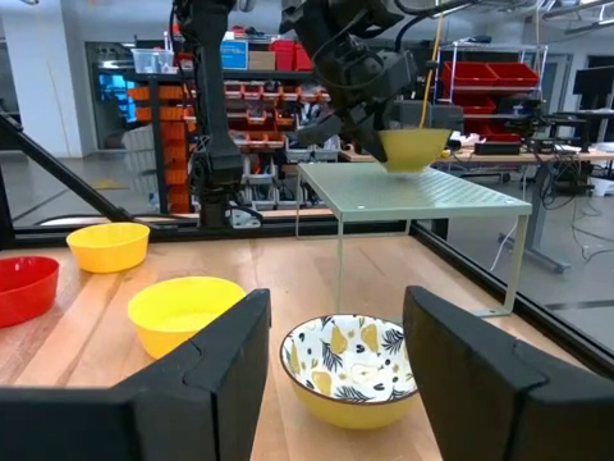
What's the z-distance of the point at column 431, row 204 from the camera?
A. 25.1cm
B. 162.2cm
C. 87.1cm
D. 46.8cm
D
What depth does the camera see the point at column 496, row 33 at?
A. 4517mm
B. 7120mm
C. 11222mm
A
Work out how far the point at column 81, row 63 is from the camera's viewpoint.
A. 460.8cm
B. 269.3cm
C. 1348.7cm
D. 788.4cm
A
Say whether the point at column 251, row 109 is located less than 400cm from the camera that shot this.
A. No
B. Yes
B
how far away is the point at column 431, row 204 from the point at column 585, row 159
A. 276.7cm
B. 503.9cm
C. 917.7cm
A
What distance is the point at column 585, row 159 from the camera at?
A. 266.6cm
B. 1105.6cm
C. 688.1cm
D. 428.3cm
A
